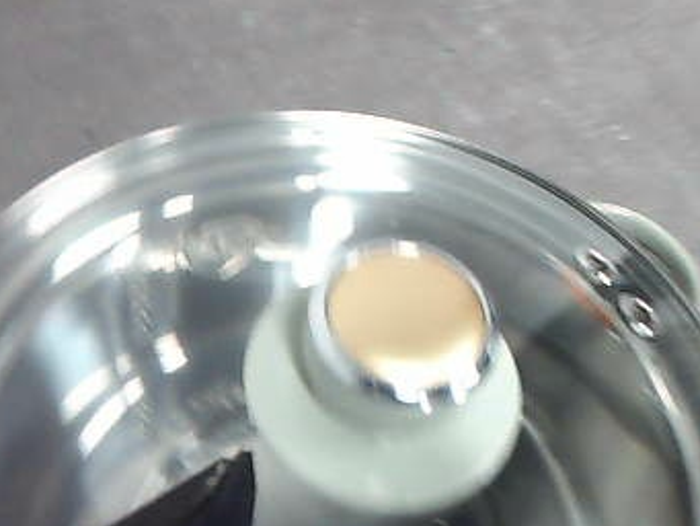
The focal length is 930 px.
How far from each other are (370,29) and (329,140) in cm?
27.9

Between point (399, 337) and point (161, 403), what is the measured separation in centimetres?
14.3

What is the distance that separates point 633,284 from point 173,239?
0.154m

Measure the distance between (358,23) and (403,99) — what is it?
69mm

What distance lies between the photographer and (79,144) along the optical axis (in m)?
0.494

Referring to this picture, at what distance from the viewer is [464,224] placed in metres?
0.332

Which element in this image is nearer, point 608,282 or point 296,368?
point 296,368

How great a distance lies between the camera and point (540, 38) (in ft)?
2.027

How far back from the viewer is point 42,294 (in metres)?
0.292

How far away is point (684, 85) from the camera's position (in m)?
0.612

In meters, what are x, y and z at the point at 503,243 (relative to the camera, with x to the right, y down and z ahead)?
(0.054, -0.007, 0.327)

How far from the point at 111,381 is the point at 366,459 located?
12.4 centimetres

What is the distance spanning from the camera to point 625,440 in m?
0.312

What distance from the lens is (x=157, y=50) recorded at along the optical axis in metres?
0.547

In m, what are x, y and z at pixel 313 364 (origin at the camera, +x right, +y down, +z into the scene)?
(-0.008, 0.024, 0.220)

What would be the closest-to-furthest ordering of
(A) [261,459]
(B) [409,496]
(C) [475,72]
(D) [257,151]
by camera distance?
(B) [409,496] → (A) [261,459] → (D) [257,151] → (C) [475,72]

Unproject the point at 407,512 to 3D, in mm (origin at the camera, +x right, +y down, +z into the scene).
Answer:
(14, 60, 222)

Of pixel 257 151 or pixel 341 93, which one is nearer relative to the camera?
pixel 257 151

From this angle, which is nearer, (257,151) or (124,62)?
(257,151)

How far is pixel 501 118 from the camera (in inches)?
22.07

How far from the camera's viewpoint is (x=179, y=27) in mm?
561

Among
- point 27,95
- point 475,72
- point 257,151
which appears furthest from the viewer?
point 475,72
